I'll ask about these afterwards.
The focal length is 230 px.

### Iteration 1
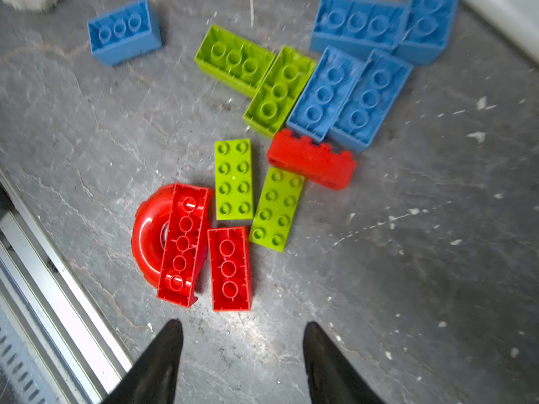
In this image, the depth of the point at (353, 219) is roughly 20 centimeters.
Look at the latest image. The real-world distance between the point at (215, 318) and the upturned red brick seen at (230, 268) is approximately 5 centimeters.

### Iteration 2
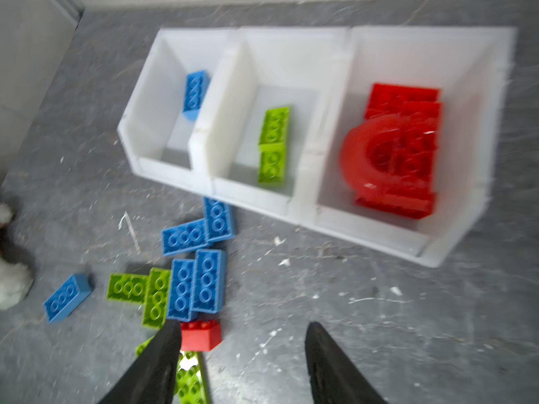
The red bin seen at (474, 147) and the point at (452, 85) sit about 9 centimeters from each other.
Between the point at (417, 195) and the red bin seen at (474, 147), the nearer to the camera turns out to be the red bin seen at (474, 147).

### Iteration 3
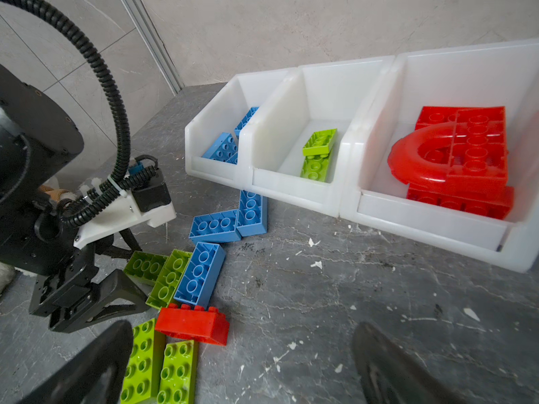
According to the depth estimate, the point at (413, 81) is 27 centimeters from the camera.
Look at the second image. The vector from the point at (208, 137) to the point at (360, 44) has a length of 17 centimeters.

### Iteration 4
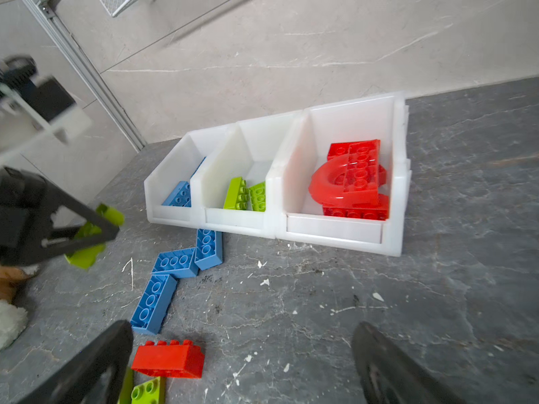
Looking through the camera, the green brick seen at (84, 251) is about 21 centimeters away.
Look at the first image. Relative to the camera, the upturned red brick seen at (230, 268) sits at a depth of 19 centimeters.

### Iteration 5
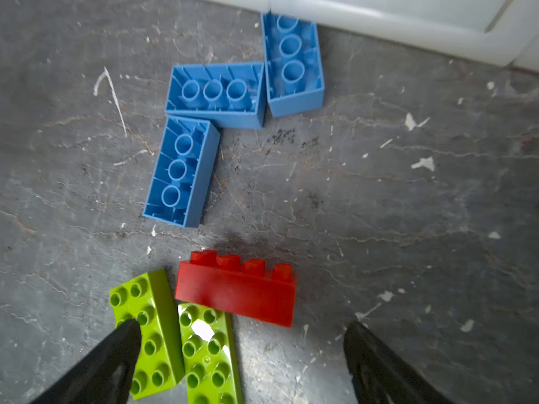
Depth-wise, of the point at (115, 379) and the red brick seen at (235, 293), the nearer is the point at (115, 379).
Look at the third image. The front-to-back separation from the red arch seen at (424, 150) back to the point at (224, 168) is 6 centimeters.
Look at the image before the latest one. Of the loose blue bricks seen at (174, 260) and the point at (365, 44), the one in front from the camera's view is the loose blue bricks seen at (174, 260).
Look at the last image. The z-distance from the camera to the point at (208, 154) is 14 centimeters.
